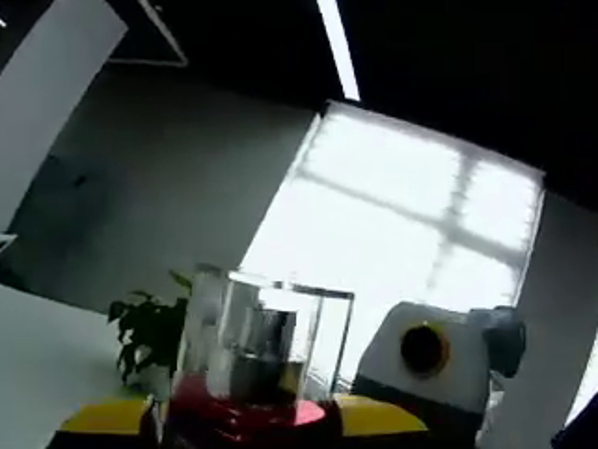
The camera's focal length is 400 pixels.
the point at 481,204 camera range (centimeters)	250.0
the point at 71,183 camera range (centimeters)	315.5
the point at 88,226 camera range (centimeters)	298.8
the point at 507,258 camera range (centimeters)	233.8
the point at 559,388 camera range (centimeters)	190.2
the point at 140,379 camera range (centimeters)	93.5
